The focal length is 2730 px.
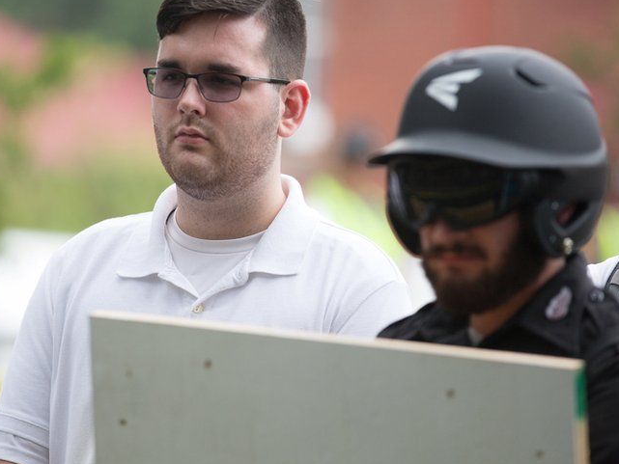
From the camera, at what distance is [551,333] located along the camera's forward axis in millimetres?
4621

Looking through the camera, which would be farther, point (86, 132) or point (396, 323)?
point (86, 132)

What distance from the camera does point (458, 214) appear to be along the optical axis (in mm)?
4627

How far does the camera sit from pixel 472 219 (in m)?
4.60

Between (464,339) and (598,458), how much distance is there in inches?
24.9

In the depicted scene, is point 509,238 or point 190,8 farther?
point 190,8

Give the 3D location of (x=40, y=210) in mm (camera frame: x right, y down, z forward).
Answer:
(-6240, -492, 63080)

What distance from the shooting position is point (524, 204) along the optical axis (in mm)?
4628

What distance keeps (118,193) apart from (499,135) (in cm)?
6018

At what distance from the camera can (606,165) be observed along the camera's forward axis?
4.82 m

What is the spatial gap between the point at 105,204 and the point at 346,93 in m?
16.9

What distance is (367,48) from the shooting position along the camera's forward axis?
48404 millimetres

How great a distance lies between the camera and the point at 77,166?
66.6 metres

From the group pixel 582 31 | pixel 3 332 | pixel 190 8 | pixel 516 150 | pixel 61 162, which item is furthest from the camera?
pixel 61 162

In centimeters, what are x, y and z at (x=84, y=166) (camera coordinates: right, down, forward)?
(-547, -160, 6627)

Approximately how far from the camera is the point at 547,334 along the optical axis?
462cm

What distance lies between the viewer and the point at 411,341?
5.03m

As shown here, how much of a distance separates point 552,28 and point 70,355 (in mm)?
38761

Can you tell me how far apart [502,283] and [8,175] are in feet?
57.2

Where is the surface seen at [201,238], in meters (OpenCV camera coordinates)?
(-0.28, 0.02, 7.00)

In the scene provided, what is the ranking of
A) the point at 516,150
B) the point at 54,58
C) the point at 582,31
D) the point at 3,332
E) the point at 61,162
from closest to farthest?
the point at 516,150 < the point at 54,58 < the point at 3,332 < the point at 582,31 < the point at 61,162

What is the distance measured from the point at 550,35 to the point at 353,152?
6.82m

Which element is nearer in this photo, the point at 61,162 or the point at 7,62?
the point at 7,62
